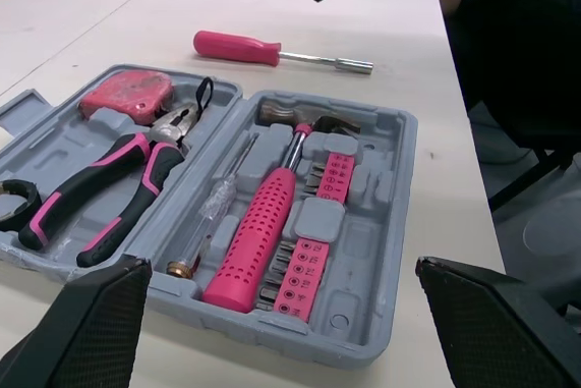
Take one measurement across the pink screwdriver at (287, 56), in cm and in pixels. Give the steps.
Physical span ≈ 17.3 cm
Endpoints: (193, 42), (371, 69)
Span in pixels = √((371 - 193)² + (69 - 42)²) = 180 px
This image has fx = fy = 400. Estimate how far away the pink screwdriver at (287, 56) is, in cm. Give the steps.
Distance = focal length · physical span / span in pixels = 400 · 17.3 / 180 = 38.4 cm
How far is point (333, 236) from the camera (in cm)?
19.8
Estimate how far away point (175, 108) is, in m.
0.305
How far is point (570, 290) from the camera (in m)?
0.282
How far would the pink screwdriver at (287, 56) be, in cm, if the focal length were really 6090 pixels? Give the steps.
Distance = focal length · physical span / span in pixels = 6090 · 17.3 / 180 = 585.3 cm
